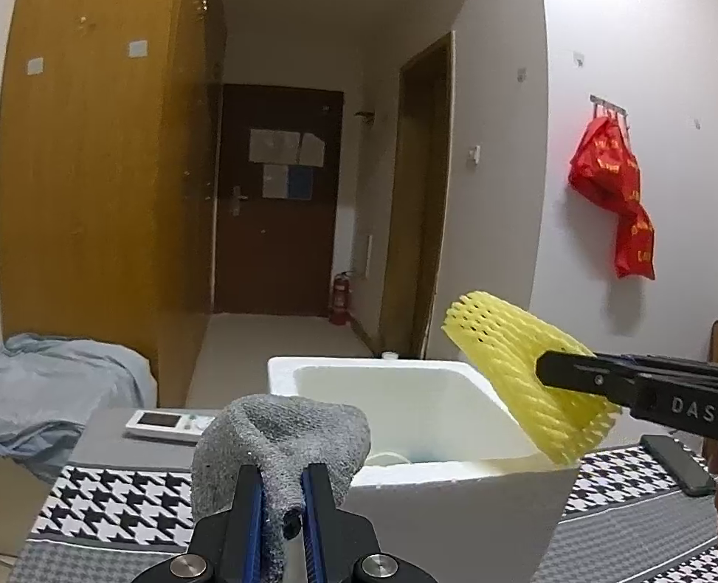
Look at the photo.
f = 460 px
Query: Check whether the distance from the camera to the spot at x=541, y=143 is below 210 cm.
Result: Yes.
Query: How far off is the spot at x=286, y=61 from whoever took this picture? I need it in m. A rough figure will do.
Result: 3.64
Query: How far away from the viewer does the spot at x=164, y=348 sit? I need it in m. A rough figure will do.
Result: 1.54
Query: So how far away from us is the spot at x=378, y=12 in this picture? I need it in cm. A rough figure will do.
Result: 308
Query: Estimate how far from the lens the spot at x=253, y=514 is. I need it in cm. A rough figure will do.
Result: 9
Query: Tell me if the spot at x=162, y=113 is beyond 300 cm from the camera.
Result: No.
